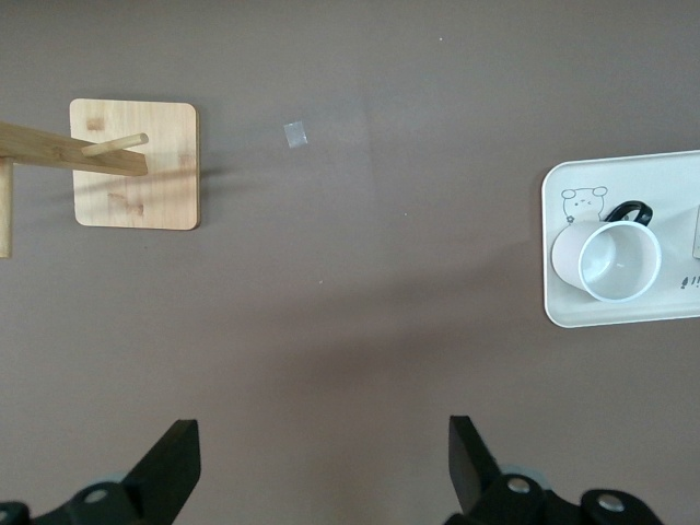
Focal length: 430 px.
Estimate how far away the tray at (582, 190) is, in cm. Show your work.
True size ≈ 22.0 cm
Edge pixels: (620, 158), (624, 322)
Size in the image = √((624 − 620)² + (322 − 158)²) = 164 px
Depth = focal length × true size ÷ size in the image = 430 × 22.0 ÷ 164 = 57.7 cm
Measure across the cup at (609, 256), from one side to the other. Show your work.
True size ≈ 10.0 cm
Edge pixels: (595, 221), (627, 300)
Size in the image = √((627 − 595)² + (300 − 221)²) = 85 px
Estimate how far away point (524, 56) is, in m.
0.53
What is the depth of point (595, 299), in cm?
57.0
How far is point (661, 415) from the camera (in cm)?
59.6
